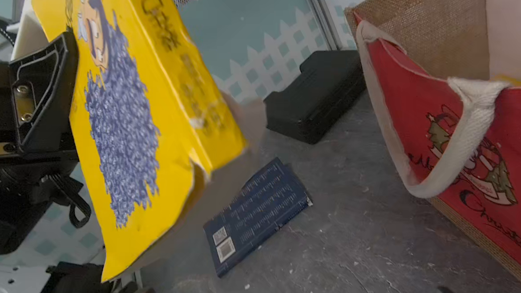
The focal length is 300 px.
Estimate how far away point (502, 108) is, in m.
0.174
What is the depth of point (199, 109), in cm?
8.3
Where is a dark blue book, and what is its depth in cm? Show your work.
Position in the image: (271, 200)
Endpoints: (209, 248), (296, 178)
Apparent size = sqrt((296 - 209)**2 + (248 - 178)**2) = 112 px
True size ~ 19.1 cm
Depth = focal length * true size / apparent size = 300 * 19.1 / 112 = 51.2 cm
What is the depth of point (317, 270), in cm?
40.5
